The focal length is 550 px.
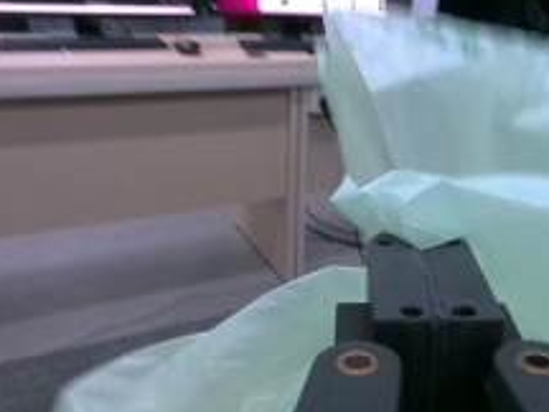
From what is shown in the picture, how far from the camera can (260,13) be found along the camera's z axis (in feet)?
6.12

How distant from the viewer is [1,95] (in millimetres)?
1334

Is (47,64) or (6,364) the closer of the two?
(47,64)

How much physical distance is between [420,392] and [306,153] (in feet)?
5.32

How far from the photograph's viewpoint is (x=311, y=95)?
5.295ft

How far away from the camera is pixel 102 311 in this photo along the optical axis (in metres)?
1.74

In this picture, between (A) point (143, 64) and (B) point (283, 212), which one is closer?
(A) point (143, 64)

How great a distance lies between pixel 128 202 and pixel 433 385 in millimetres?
1532

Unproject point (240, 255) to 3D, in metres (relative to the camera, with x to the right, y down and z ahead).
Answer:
(-0.116, 0.183, 2.057)

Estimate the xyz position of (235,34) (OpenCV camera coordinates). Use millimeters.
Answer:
(-119, -564, 1889)

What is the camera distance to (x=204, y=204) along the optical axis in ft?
5.41

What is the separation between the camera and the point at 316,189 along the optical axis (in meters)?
1.78

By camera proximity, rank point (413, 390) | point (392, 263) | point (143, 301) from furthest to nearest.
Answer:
point (143, 301), point (392, 263), point (413, 390)

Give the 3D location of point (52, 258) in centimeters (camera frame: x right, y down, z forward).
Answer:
(-76.4, 18.7, 206.9)

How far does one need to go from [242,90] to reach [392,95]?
1400mm

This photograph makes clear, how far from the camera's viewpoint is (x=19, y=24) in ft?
5.52

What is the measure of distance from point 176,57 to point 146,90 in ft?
0.59

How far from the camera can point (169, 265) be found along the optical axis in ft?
6.57

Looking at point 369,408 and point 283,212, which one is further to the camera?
point 283,212

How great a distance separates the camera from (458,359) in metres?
0.08

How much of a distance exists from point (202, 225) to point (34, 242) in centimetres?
60.1

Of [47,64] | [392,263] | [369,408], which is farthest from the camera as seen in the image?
[47,64]

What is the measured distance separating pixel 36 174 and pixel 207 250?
0.77m
